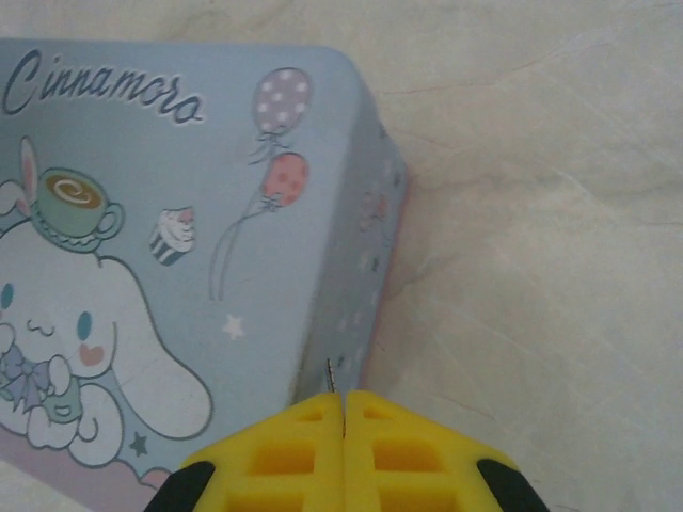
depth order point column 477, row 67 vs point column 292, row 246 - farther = point column 477, row 67
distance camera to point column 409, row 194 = 16.5 centimetres
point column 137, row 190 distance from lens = 11.4 centimetres
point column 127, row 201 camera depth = 11.5 centimetres
